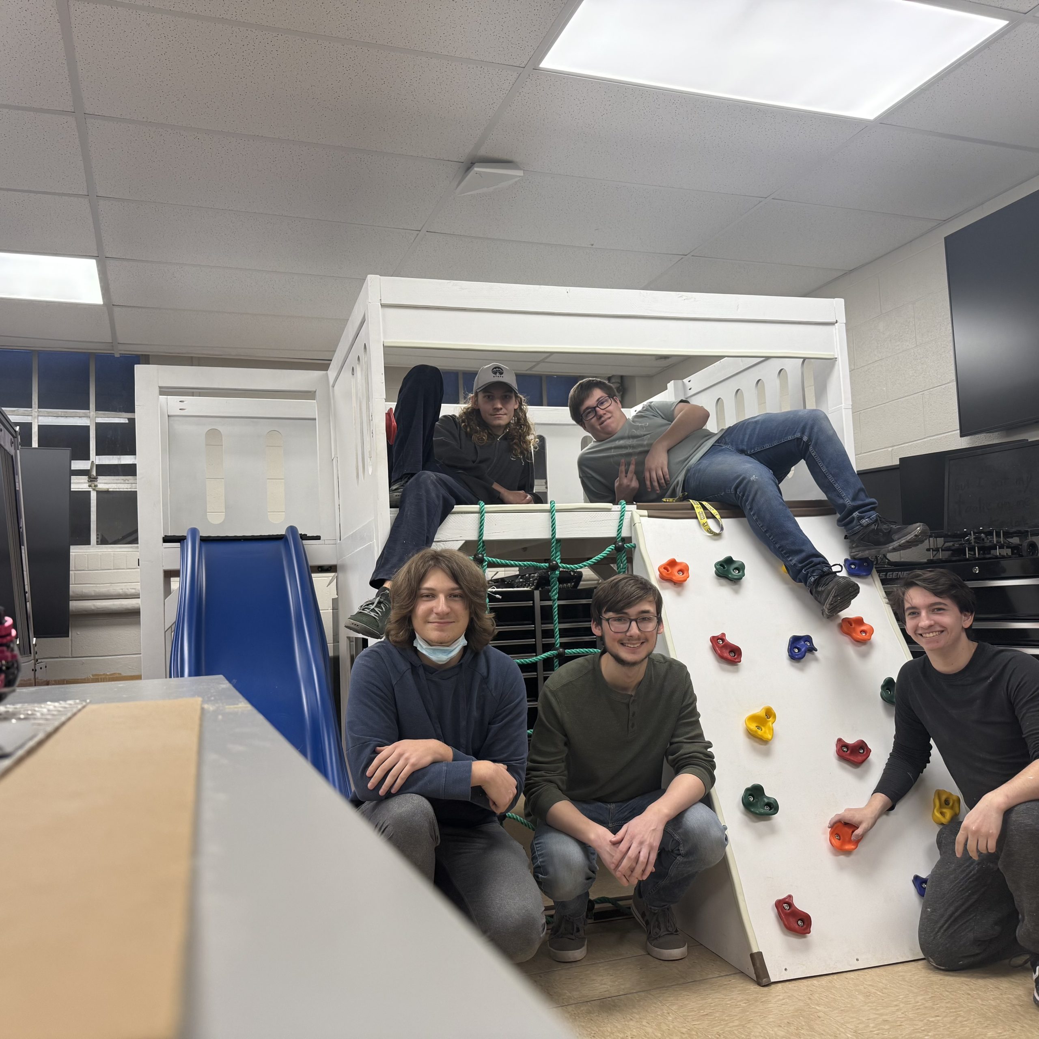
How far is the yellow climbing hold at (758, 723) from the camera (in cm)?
229.1
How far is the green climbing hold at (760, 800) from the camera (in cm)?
214.1
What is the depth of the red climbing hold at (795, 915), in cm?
197.1
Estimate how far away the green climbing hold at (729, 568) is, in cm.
260.7
